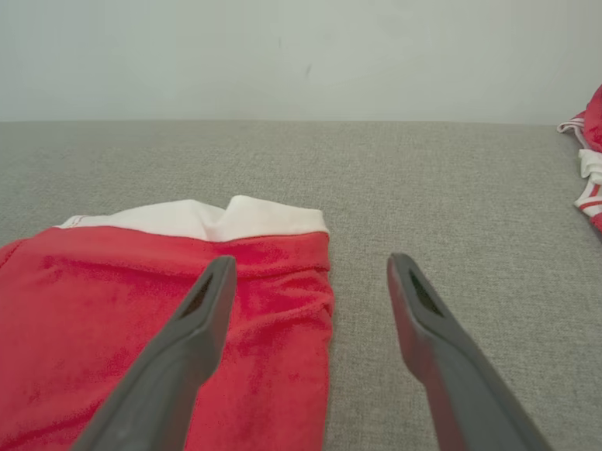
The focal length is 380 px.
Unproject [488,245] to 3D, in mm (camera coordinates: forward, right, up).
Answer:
(217, 110, -11)

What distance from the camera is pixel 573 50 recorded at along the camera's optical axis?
17.05 inches

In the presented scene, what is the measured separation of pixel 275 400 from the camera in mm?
138

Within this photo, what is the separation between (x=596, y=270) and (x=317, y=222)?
0.15 meters

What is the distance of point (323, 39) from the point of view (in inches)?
19.30

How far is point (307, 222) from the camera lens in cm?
18.6

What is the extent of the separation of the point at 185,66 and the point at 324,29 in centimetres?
19.7

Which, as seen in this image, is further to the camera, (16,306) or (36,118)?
(36,118)

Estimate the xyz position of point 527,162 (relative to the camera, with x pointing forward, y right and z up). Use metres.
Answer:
(0.291, 0.176, 0.050)

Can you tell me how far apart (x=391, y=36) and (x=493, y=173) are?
272 mm

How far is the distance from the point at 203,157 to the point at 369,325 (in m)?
0.21

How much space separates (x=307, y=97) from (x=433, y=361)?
19.86 inches

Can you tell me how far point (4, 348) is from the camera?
14.7 centimetres

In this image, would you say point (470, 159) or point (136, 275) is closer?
point (136, 275)

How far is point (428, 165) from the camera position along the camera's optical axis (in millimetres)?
293

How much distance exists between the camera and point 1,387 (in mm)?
138

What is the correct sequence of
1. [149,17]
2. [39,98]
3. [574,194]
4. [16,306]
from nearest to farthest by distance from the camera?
[16,306], [574,194], [149,17], [39,98]

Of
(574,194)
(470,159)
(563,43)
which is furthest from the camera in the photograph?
(563,43)

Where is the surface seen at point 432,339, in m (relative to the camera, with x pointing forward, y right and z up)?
(0.079, 0.028, -0.025)

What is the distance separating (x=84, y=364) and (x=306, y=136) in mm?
265

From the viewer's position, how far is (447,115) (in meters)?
0.51

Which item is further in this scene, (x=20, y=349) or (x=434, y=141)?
(x=434, y=141)

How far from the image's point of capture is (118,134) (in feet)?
1.27
